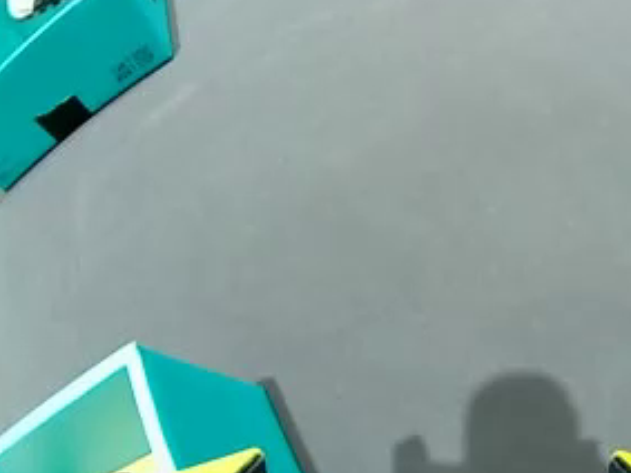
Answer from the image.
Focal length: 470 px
> How far is the spot at 101,70 from where the picture was taken?
About 491 millimetres.
> How far is the spot at 598,451 from where the picture was taken?
About 231 millimetres.
> How far is the spot at 547,311 from where the picture was taken?
About 279 millimetres.
> How far is the spot at 74,184 from where the picture was taken?
About 491 millimetres.
